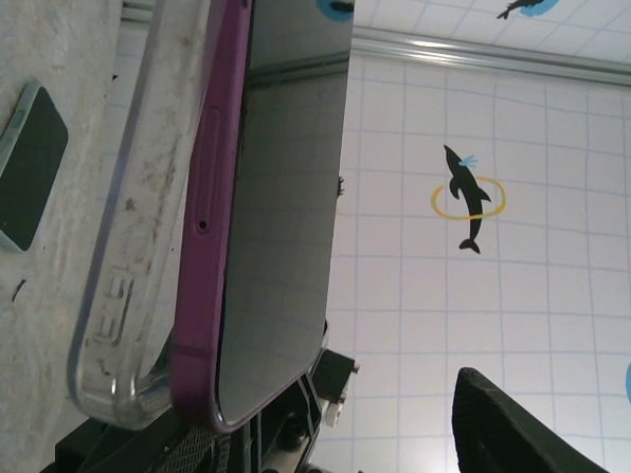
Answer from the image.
In the wrist camera image, the vertical offset of the phone case near (x=109, y=387) from the gripper's pointing line is 2.3 cm up.
To bring the tool in line with the phone case near (x=109, y=387), nudge it left.
